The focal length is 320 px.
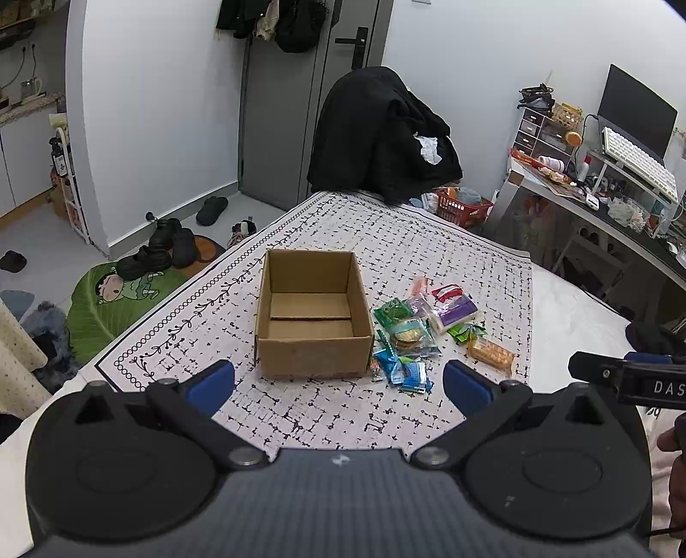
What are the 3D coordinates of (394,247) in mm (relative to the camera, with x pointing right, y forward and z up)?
(131, 751, 93)

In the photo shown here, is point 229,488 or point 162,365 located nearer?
point 229,488

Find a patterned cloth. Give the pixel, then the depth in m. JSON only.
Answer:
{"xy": [326, 412], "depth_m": 0.421}

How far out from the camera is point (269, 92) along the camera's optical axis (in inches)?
55.88

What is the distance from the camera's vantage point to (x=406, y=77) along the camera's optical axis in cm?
109.1

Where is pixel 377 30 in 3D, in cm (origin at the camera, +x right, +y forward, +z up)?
(15.9, 101.8, 108.2)

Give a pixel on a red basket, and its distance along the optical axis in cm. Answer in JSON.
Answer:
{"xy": [463, 208], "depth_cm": 86.7}

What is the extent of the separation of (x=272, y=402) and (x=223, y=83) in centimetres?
161.5

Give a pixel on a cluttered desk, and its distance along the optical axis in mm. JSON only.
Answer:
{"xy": [600, 189], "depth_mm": 782}

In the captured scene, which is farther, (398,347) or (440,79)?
(440,79)

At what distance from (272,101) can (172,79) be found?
21.62 inches

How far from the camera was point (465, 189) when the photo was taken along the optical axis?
964 mm

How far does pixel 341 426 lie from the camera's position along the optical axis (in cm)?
40.4

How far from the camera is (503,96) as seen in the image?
931mm

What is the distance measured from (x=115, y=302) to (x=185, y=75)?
3.490 feet

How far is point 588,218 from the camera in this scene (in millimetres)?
662

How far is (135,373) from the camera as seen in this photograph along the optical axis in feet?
1.314

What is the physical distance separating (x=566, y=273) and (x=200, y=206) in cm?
184.6

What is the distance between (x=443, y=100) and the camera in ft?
3.506

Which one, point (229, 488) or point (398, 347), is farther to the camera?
point (398, 347)
